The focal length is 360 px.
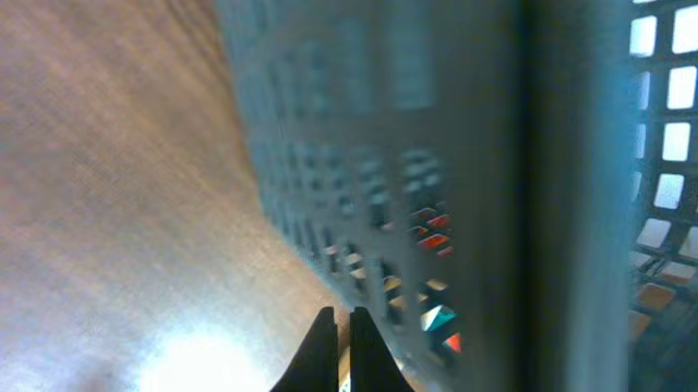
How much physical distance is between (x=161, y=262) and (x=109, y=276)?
3.5cm

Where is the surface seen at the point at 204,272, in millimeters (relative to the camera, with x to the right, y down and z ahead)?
(-117, 64, 291)

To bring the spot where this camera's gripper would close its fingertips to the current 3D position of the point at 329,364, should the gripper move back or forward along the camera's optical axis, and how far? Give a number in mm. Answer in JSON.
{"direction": "back", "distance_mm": 29}

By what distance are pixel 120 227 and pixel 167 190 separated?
1.61 inches

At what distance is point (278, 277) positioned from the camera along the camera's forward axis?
33.0 centimetres

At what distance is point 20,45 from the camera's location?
0.214 metres

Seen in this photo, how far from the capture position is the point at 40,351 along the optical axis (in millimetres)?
237

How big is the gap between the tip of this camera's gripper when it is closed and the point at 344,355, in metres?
0.306

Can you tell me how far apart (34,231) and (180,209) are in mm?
88

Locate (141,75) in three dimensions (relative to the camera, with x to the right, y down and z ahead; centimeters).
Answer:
(-14.6, -8.5, 25.0)

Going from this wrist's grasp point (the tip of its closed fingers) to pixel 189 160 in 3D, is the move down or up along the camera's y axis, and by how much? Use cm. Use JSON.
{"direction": "up", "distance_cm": 6.2}

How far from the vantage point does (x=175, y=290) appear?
0.920 ft

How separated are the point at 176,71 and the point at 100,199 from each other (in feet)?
0.351

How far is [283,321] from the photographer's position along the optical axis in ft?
1.111

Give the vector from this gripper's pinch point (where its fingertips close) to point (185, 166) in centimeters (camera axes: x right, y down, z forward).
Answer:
(-12.4, -5.7, 17.9)

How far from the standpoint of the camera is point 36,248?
0.230 metres

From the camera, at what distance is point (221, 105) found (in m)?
0.283

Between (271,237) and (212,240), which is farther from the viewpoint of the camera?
(271,237)

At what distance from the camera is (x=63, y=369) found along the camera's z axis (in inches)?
9.70

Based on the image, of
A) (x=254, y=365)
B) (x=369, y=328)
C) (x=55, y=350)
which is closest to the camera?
(x=369, y=328)

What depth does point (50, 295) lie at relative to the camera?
0.776 ft

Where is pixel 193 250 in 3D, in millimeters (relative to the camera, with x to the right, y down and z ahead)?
(-123, 45, 285)

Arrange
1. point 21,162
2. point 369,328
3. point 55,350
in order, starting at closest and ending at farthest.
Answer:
point 369,328, point 21,162, point 55,350

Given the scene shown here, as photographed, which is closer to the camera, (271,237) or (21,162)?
(21,162)

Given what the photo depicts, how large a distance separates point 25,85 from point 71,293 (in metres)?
0.139

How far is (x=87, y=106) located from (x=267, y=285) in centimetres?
19.7

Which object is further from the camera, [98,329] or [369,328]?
[98,329]
